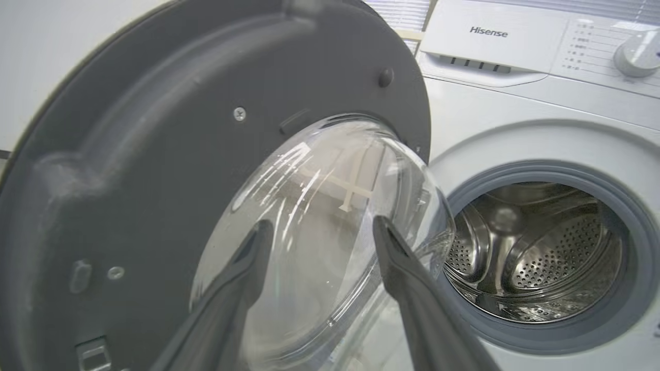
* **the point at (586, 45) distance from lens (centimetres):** 31.4
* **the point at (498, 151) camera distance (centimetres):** 37.4
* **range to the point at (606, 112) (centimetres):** 30.9
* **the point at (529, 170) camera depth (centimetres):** 36.1
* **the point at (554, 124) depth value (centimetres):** 34.0
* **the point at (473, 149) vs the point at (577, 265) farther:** point at (577, 265)
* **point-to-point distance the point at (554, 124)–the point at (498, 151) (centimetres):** 7.6
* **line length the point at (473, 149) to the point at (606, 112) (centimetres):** 16.2
